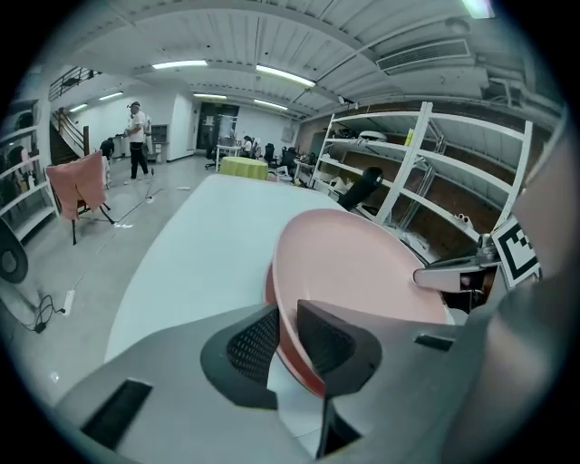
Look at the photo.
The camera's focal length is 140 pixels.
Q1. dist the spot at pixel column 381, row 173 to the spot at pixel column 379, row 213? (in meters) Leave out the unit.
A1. 0.44

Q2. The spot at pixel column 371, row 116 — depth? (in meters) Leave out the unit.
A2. 1.43

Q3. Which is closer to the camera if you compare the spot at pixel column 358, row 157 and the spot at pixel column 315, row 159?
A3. spot at pixel column 358, row 157

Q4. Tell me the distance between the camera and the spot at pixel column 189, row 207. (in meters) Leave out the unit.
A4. 0.29

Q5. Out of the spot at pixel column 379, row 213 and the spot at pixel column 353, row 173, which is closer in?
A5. spot at pixel column 379, row 213

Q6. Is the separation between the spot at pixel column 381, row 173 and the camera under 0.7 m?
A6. no

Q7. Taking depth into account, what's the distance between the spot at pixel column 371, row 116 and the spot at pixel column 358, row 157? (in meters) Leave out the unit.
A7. 1.07

